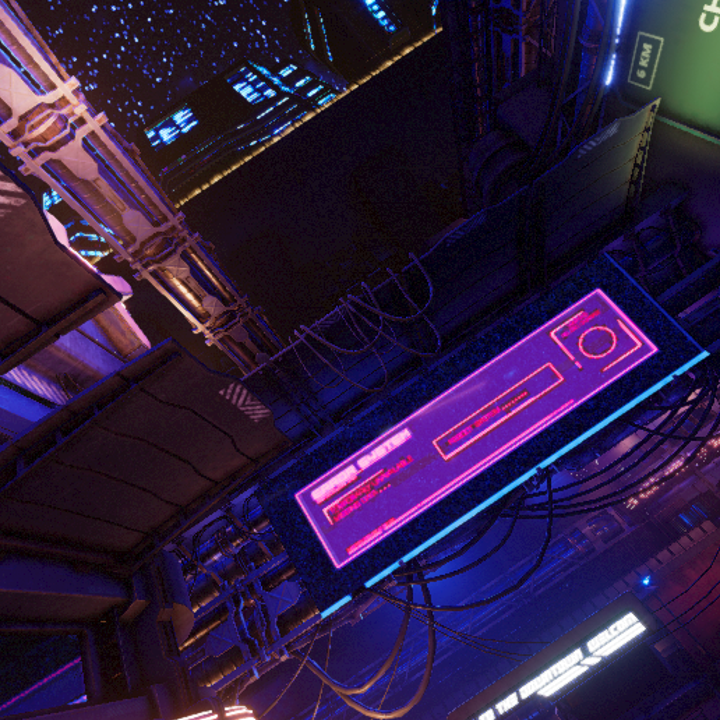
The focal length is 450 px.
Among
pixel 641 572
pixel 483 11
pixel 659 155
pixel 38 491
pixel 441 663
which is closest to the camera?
pixel 38 491

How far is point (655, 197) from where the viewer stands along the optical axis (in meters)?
16.0

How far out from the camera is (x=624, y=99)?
49.1ft

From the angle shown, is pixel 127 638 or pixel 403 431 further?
pixel 403 431

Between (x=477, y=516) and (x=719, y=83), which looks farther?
(x=477, y=516)

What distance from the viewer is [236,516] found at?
14.9 meters

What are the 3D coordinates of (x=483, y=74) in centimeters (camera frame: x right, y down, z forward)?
(1136, -2655, 4219)

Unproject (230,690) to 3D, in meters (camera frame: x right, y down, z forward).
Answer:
(-4.38, 11.11, 14.84)

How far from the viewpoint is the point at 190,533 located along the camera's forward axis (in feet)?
48.9

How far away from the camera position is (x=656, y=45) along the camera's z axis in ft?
43.3

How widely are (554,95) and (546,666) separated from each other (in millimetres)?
17584

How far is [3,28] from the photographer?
10.8 m

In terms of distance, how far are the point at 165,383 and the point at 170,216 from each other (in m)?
11.8

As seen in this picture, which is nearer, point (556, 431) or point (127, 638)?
point (127, 638)

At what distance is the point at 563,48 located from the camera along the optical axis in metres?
14.7

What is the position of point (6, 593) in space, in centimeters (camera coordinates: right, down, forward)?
(-522, 344, 630)

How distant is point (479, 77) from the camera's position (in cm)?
4407

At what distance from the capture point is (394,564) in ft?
44.4

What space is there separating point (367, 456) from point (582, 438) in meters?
6.53

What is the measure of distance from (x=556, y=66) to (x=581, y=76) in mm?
4880

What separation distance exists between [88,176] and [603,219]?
16.8 metres

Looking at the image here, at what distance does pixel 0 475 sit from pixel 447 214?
8074 centimetres

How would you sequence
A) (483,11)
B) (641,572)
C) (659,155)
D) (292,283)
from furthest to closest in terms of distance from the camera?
(292,283) > (483,11) > (641,572) > (659,155)
